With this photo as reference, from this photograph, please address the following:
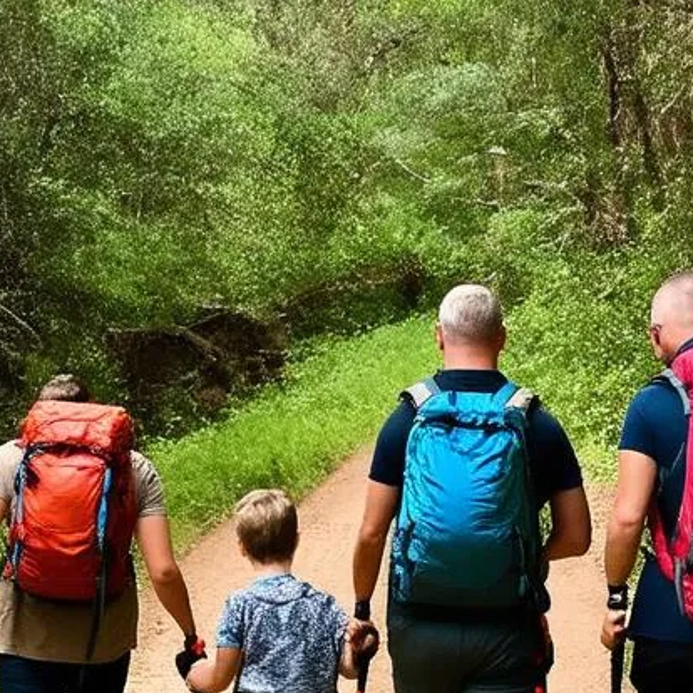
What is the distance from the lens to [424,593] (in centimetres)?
424

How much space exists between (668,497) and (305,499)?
37.7 ft

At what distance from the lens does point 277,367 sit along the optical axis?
23.6 metres

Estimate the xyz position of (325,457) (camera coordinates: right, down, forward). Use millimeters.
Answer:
(-247, 1317, 16919)

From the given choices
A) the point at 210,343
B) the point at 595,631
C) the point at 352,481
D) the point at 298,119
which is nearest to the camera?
the point at 595,631

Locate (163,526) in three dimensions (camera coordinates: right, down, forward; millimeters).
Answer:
(-654, 643, 5102)

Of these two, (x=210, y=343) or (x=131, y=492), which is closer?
(x=131, y=492)

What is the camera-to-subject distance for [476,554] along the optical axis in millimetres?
4152

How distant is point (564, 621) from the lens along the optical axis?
9.74 metres

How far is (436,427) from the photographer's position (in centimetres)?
426

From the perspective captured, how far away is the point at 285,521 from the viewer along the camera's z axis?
477 cm

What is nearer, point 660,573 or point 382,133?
point 660,573

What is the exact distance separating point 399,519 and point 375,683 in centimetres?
508

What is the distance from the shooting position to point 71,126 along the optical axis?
1671 centimetres

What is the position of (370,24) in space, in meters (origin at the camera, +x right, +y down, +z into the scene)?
(0.57, -7.59, 35.13)

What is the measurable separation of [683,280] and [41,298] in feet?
41.6

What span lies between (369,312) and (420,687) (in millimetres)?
26697

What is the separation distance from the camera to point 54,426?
499cm

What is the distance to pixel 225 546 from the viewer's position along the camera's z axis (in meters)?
13.0

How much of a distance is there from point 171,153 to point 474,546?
15.1 meters

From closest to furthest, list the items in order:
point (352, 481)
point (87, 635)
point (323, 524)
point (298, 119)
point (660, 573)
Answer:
point (660, 573) → point (87, 635) → point (323, 524) → point (352, 481) → point (298, 119)

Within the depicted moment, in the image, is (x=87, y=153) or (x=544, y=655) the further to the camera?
(x=87, y=153)

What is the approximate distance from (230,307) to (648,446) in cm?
1954
